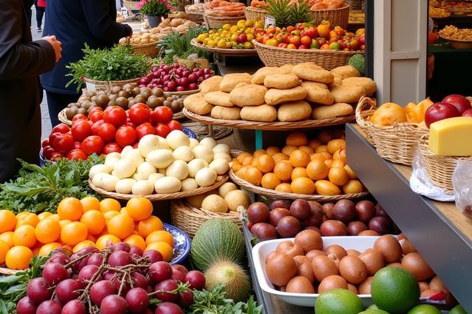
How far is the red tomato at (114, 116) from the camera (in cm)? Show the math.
Opposite edges: (102, 116), (126, 116)
Physical size ≈ 14.5 cm
Apparent size = 126 - 102 = 24 px
Focal length ≈ 640 px
Depth = focal length × physical size / apparent size = 640 × 14.5 / 24 = 386.7 cm
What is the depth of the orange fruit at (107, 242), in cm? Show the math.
Opposite edges: (95, 245), (120, 240)
Physical size ≈ 10.3 cm
Apparent size = √((120 - 95)² + (245 - 240)²) = 25 px
Depth = focal length × physical size / apparent size = 640 × 10.3 / 25 = 263.7 cm
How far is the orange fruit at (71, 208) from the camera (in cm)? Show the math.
Opposite edges: (56, 211), (83, 211)
Physical size ≈ 12.1 cm
Apparent size = 83 - 56 = 27 px
Depth = focal length × physical size / apparent size = 640 × 12.1 / 27 = 286.8 cm
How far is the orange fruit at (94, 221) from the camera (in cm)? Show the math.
Opposite edges: (94, 209), (94, 236)
Physical size ≈ 11.6 cm
Apparent size = 236 - 209 = 27 px
Depth = focal length × physical size / apparent size = 640 × 11.6 / 27 = 275.0 cm
